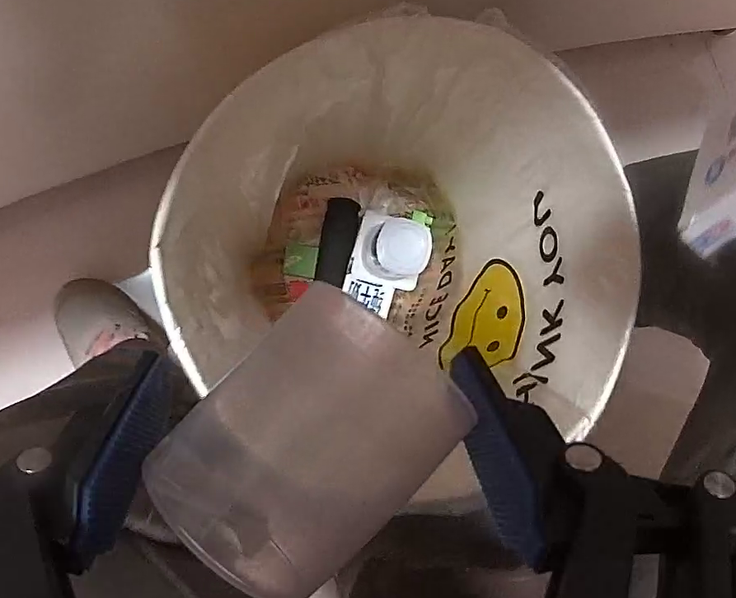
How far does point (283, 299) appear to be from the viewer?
0.470m

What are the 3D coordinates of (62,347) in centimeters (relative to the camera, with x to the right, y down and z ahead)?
(-31.5, 5.9, 45.7)

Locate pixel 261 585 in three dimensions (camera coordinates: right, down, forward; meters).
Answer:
(-0.017, 0.051, 0.077)

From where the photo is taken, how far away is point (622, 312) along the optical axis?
26.0cm

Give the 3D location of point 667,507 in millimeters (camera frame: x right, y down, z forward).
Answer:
(53, 38, 73)

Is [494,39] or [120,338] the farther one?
[120,338]

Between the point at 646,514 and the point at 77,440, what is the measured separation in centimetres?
9.9

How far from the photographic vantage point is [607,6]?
0.387 m

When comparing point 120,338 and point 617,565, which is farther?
point 120,338

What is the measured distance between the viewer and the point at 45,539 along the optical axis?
56mm

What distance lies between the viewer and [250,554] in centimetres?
7.8

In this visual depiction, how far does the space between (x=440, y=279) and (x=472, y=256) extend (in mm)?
46

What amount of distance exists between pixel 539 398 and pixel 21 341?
495 mm

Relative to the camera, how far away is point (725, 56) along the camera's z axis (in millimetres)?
607

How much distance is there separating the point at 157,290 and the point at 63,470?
14.9cm

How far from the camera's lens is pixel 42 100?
0.249m

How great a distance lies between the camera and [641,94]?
567mm

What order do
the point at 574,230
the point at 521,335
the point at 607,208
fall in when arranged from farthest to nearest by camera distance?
1. the point at 521,335
2. the point at 574,230
3. the point at 607,208

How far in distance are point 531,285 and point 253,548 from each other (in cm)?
30.8

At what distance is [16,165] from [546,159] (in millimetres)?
391

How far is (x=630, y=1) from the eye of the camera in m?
0.386

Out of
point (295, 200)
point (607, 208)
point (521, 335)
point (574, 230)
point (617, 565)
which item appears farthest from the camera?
point (295, 200)

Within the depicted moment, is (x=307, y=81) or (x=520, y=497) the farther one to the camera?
(x=307, y=81)
